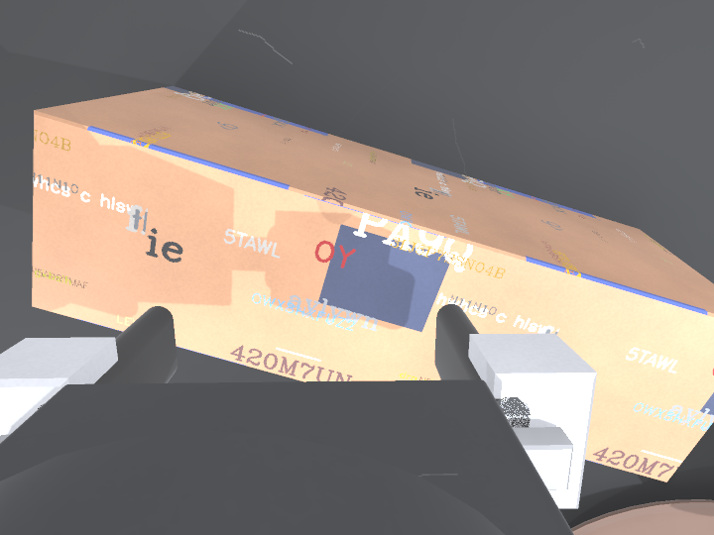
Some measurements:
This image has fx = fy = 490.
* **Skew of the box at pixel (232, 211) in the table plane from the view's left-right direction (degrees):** 16
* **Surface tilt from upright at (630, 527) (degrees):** 90
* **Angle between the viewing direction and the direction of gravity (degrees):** 24
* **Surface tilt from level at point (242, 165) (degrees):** 90
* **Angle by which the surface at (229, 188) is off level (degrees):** 0
